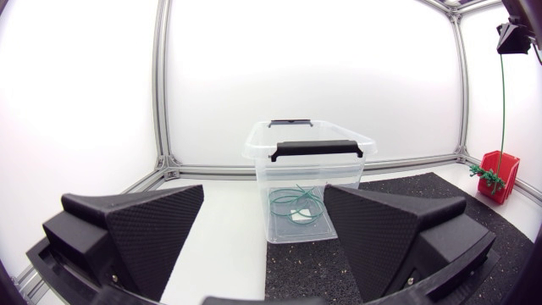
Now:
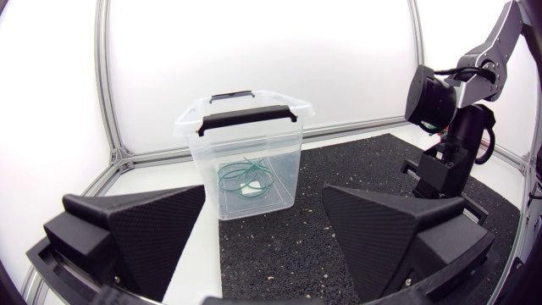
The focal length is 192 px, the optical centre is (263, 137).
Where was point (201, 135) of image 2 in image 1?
[273, 160]
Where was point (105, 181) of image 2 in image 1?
[147, 186]
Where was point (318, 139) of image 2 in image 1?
[366, 173]
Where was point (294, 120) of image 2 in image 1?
[360, 156]
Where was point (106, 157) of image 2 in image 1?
[151, 162]
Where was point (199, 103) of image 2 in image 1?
[259, 126]
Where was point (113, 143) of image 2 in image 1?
[162, 150]
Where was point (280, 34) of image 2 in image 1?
[339, 65]
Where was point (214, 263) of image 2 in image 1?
[258, 283]
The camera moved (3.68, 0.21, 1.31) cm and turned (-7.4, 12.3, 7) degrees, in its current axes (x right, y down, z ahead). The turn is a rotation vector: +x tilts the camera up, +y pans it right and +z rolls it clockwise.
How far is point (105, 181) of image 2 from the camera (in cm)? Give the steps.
In image 1: (147, 186)
Lens distortion: too large to triangulate
Estimated depth ≈ 40.7 cm
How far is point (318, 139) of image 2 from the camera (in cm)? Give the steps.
In image 1: (366, 173)
Lens distortion: too large to triangulate
Estimated depth ≈ 64.9 cm
